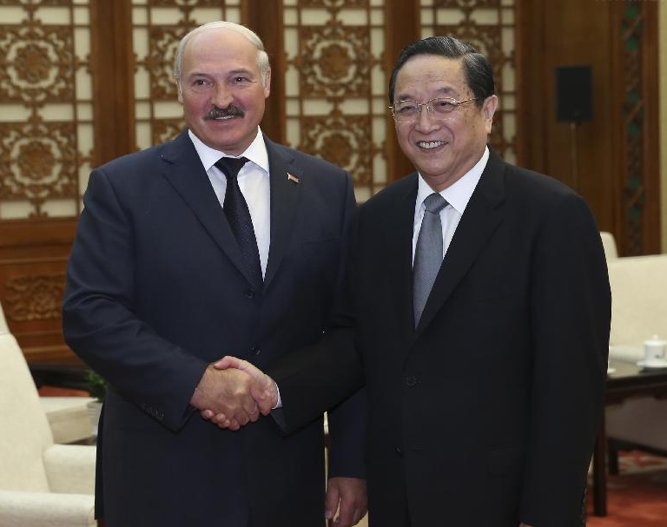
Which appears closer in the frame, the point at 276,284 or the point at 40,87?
the point at 276,284

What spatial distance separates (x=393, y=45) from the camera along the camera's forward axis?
7.86 meters

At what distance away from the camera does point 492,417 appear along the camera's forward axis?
186 cm

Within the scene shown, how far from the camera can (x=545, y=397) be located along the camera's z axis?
6.03 feet

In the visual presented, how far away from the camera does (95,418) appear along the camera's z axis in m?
3.89

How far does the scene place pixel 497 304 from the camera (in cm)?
186

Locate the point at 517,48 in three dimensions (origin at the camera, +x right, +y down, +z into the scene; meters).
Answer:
(1.26, -1.48, 8.05)

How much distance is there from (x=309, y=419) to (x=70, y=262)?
1.65ft

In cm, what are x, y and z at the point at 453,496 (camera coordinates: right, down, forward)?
(19, 37, 187)

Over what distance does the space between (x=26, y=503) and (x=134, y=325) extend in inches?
33.3

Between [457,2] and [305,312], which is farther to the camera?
[457,2]

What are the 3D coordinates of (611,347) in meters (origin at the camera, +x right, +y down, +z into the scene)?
(1.16, 0.35, 4.88)

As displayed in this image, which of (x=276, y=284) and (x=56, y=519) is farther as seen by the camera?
(x=56, y=519)

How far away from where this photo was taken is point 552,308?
183 centimetres

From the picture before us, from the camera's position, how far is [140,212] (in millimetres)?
2064

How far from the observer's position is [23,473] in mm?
3095

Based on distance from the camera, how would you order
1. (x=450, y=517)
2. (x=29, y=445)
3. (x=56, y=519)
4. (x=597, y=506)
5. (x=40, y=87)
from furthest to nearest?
(x=40, y=87) > (x=597, y=506) > (x=29, y=445) > (x=56, y=519) > (x=450, y=517)

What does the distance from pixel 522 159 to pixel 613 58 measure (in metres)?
0.98

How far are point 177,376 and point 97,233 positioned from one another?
0.99 ft

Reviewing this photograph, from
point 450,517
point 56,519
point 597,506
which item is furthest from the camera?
point 597,506

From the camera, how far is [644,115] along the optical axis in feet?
24.6

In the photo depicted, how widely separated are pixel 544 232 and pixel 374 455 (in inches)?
18.8

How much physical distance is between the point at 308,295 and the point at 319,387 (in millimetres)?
177
